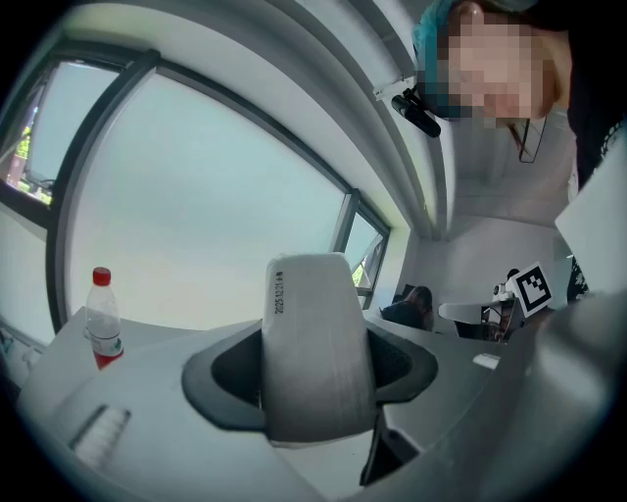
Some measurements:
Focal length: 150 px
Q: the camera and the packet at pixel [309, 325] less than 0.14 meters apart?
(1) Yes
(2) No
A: (1)
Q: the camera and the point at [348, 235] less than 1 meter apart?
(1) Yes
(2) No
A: (2)
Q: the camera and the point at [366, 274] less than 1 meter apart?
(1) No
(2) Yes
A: (1)
